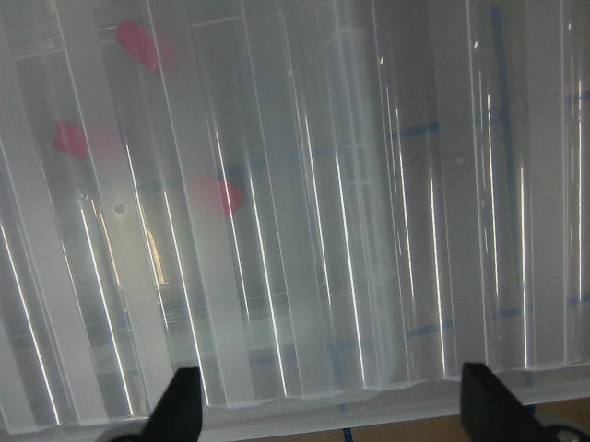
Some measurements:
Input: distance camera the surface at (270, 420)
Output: 363 millimetres
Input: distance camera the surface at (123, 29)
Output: 332 millimetres
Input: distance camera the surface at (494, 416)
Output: 120 millimetres
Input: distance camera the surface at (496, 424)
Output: 119 millimetres
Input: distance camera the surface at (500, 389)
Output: 125 millimetres
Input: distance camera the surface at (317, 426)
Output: 361 millimetres
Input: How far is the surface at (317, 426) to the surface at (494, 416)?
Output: 273 millimetres
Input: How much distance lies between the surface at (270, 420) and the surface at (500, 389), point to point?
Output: 280 millimetres
